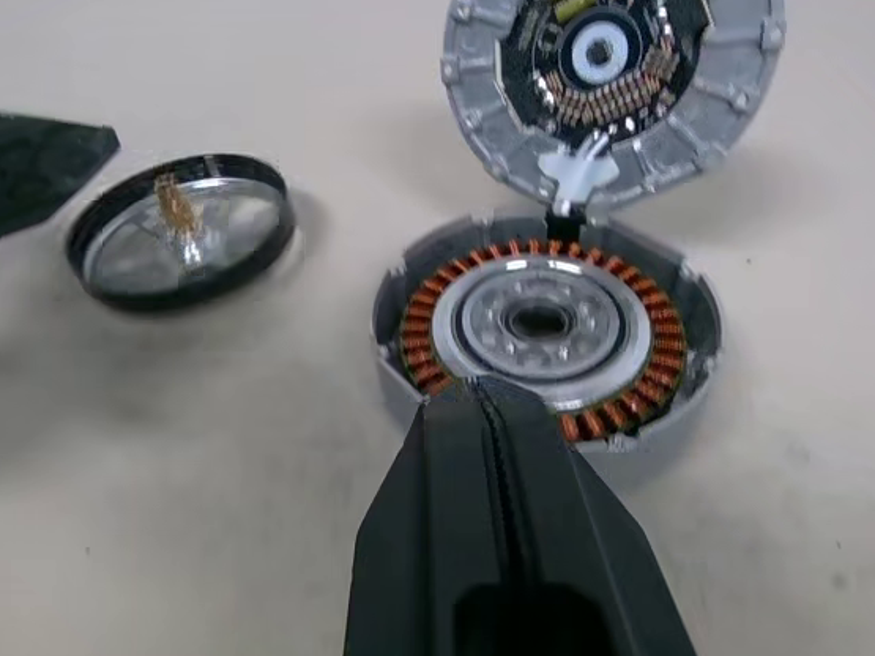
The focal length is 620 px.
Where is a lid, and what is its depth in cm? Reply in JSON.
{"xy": [606, 73], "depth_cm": 17.9}
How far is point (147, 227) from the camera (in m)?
0.258
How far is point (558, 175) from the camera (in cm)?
18.9
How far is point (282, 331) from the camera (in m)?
0.209
